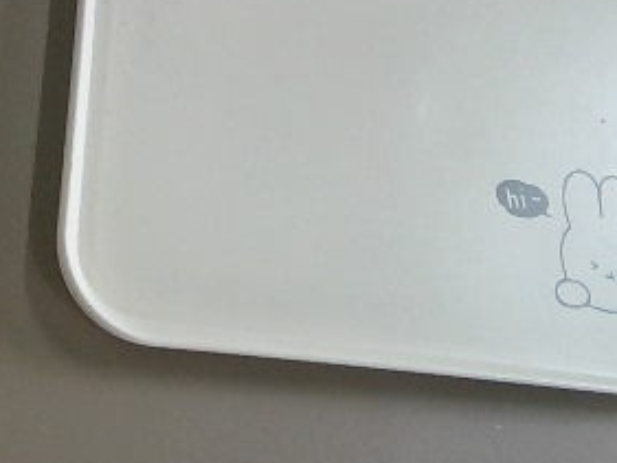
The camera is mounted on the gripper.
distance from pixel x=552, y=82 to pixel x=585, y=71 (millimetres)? They're about 23 mm apart.
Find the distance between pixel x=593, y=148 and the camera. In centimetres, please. About 47 cm from the camera.
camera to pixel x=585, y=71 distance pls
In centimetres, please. The camera is 48 cm from pixel x=585, y=71.
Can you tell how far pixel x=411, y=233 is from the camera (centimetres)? I'd say 40 cm.
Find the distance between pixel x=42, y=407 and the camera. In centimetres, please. About 31 cm from the camera.
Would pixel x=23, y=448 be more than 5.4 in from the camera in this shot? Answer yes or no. Yes.
